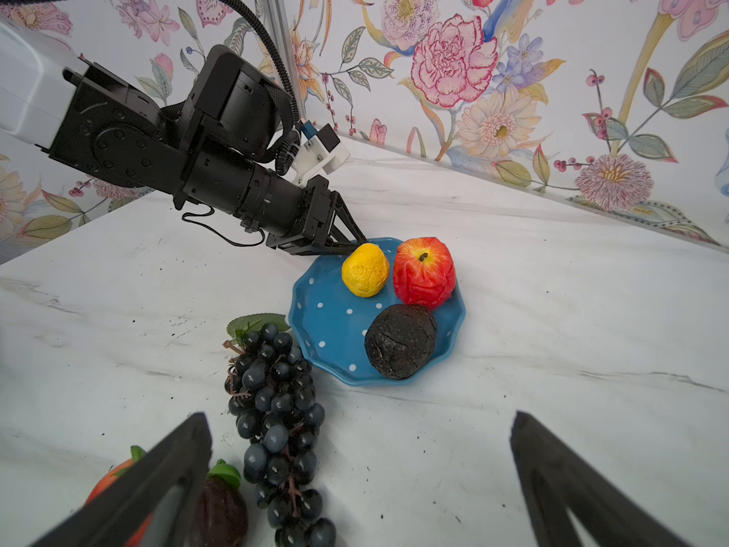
1. How far away does the point at (92,312) sit from the point where this was shot?
A. 25.0 in B. 15.9 in
B
2. The point at (9,415) vs the point at (79,332): is the first one farther from the camera?
A. No B. Yes
A
3. What distance separates the point at (343,524) from the point at (648,351)?
A. 6.7 in B. 12.8 in
B
4. If I'm looking through this camera, how far away is the point at (343,524)?
A. 18.4 in B. 9.4 in
B
5. What's the camera depth reading for the point at (425,411)?
A. 24.7 in B. 5.3 in C. 11.4 in
C
6. How far is the point at (92,312) located from the point at (9,415)?
A. 24.1 in B. 4.9 in C. 8.4 in D. 14.2 in
B
7. I'd like the distance from the camera to the point at (663,302).
A. 13.8 in B. 29.3 in
A
